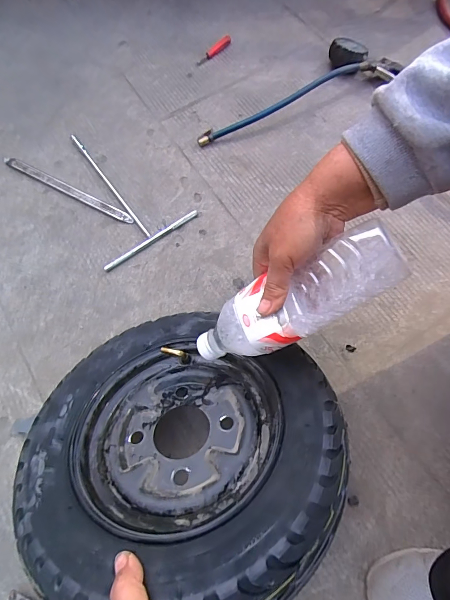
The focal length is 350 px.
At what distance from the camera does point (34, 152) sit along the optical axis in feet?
2.154

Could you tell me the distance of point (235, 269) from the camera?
0.560m

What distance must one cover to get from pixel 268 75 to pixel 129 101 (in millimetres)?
286

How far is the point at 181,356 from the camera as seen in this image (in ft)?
1.405

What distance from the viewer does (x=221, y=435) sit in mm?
364

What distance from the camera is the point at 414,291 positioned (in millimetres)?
533

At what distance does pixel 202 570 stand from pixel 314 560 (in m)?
0.087

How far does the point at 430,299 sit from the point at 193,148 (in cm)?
48.2

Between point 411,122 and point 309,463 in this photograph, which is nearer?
point 411,122

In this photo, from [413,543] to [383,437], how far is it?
4.77 inches

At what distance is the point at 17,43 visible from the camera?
0.767 meters

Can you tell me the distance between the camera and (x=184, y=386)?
0.419 meters

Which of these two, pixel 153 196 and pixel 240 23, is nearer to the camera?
pixel 153 196

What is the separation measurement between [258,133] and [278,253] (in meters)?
0.447

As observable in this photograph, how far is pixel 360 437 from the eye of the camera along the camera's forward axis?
1.540 feet

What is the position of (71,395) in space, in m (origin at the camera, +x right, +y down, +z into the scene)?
(-0.173, 0.108, 0.392)

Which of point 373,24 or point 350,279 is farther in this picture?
point 373,24

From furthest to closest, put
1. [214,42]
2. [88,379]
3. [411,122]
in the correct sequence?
1. [214,42]
2. [88,379]
3. [411,122]

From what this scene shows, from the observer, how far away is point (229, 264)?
0.564 metres

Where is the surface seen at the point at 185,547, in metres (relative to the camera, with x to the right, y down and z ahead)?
(-0.030, 0.191, 0.269)

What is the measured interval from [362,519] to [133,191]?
602 mm

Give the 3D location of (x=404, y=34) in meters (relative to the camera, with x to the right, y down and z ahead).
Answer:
(0.386, -0.570, 0.748)

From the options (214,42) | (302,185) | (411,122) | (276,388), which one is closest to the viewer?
(411,122)
